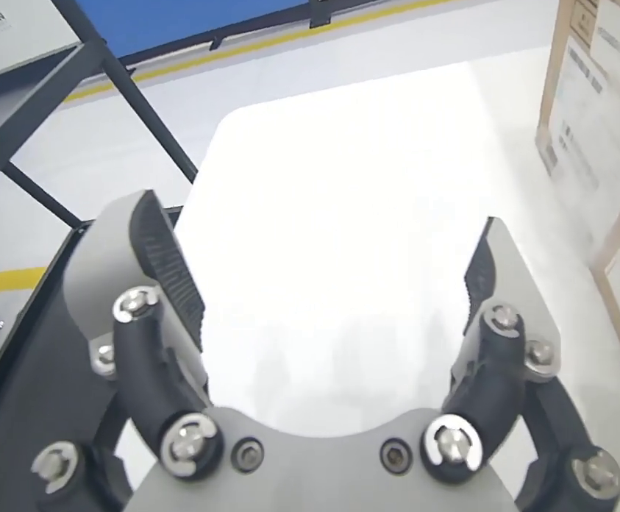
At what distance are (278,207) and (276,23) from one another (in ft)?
7.45

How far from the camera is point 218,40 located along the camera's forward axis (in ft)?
7.18

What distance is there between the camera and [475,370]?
0.08 metres

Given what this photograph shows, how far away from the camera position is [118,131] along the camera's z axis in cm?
192.0

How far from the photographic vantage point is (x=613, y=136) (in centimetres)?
15.3

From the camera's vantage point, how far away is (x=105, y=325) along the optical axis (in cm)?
8.3

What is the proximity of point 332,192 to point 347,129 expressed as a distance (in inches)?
3.38

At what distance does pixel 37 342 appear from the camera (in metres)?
0.66

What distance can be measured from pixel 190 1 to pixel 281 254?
238.4cm

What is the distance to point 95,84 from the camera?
2451 millimetres

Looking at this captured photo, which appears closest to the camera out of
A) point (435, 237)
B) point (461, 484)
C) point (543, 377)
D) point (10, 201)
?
point (461, 484)

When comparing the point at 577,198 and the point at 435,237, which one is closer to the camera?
the point at 577,198

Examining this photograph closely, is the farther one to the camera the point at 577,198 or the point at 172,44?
the point at 172,44

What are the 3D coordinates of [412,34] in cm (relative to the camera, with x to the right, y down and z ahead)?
(53.1, -115.1, 166.7)

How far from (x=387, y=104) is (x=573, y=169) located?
7.84 inches

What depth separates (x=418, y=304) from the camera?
9.07 inches

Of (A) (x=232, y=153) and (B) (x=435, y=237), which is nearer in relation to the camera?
(B) (x=435, y=237)

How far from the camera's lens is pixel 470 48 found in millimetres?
1462

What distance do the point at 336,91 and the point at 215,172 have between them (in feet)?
0.56

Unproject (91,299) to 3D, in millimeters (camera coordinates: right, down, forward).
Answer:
(-50, 10, 83)

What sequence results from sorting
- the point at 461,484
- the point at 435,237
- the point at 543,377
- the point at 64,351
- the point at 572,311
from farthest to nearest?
the point at 64,351
the point at 435,237
the point at 572,311
the point at 543,377
the point at 461,484

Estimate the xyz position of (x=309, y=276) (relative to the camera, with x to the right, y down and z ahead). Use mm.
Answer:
(0, 15, 267)

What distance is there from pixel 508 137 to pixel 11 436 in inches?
31.14
